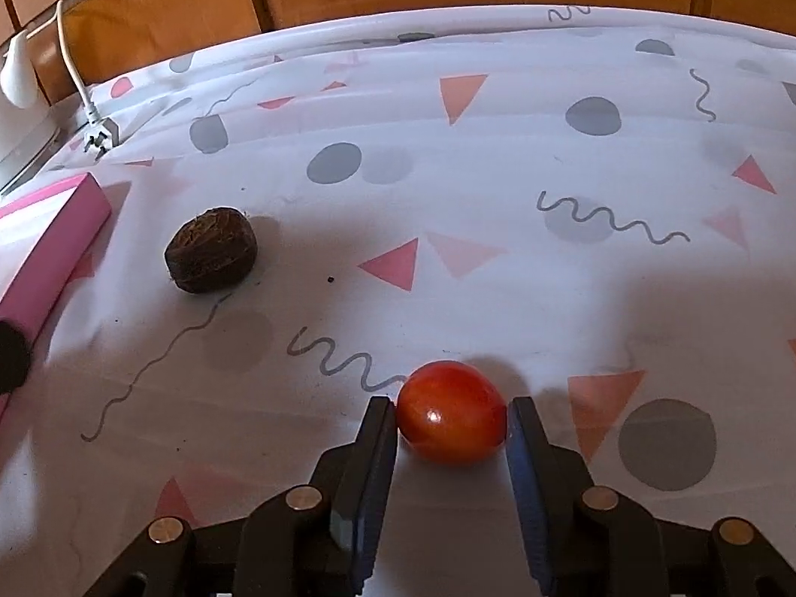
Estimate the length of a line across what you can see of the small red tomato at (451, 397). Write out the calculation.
True span ≈ 2.8 cm
Edge pixels: (451, 361), (451, 464)
Span in pixels = 464 - 361 = 103 px
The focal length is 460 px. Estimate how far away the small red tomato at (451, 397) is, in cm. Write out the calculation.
Depth = focal length * true span / span in pixels = 460 * 2.8 / 103 = 12.5 cm
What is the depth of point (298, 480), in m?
0.12
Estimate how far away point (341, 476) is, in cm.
8.7
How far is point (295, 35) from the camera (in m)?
0.34
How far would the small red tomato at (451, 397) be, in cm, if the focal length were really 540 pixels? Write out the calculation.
Depth = focal length * true span / span in pixels = 540 * 2.8 / 103 = 14.7 cm
